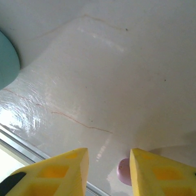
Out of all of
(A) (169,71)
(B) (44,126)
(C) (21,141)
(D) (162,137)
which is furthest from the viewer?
(C) (21,141)

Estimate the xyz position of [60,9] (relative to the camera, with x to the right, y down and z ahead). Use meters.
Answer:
(-0.016, -0.037, 0.068)

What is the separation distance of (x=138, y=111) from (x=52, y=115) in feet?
0.22

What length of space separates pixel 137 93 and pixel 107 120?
2.8cm

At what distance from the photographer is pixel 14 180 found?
2.34 inches

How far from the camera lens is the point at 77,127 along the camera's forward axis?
4.45 inches

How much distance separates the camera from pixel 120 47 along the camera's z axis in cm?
6.5

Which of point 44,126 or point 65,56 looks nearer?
point 65,56

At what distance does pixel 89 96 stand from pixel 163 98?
0.04 meters

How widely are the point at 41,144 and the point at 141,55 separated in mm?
136

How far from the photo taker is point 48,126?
0.433 feet

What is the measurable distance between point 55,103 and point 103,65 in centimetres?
5.1

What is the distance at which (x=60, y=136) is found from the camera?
0.13 metres

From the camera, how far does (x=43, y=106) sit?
0.387ft

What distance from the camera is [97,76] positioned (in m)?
0.08

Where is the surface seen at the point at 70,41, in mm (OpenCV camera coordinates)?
(-13, -26, 75)

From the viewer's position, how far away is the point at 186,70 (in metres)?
0.06

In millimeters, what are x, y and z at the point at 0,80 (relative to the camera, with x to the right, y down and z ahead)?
(-54, -9, 91)

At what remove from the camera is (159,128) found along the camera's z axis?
0.259ft

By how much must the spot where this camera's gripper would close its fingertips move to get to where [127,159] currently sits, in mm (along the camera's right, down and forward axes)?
(12, 6, 10)

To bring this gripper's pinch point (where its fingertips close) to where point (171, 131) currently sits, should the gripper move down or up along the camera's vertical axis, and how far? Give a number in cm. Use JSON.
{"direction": "up", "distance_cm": 1.8}

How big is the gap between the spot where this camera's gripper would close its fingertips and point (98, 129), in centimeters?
1.8

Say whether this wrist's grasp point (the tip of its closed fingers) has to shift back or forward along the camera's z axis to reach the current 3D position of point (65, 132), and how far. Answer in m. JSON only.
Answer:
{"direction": "forward", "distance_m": 0.031}

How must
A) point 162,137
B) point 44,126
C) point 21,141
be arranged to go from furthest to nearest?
point 21,141
point 44,126
point 162,137

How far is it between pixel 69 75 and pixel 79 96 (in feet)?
0.04

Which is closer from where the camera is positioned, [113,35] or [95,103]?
[113,35]

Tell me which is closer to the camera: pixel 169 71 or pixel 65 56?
pixel 169 71
